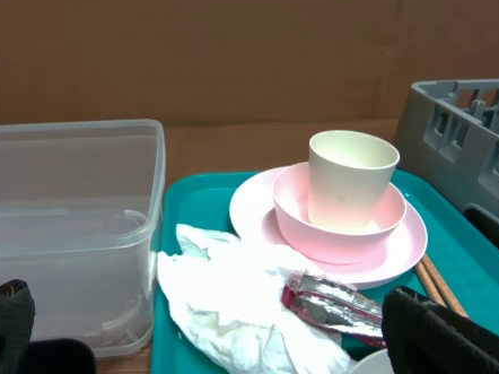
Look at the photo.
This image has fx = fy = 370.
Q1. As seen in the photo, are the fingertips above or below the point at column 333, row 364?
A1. above

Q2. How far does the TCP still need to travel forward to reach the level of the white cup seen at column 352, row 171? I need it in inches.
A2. 7.9

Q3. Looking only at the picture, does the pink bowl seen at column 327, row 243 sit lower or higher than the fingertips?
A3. higher

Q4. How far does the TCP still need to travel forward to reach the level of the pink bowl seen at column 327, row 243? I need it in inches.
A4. 6.9

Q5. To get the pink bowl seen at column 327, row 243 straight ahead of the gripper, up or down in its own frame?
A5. down

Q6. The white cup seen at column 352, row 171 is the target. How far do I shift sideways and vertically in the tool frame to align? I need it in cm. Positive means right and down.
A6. +11.8, +6.0

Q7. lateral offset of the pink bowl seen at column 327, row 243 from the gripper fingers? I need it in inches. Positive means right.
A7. +3.8

